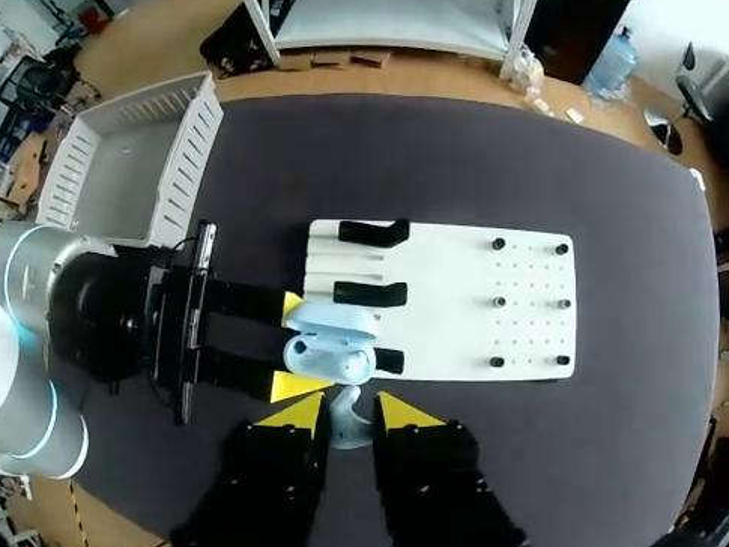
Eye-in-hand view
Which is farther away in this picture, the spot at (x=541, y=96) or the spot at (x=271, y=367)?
spot at (x=541, y=96)

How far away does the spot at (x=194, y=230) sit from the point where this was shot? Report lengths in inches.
13.8

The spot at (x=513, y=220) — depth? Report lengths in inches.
12.7

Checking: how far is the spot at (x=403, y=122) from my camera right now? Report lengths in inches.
14.1

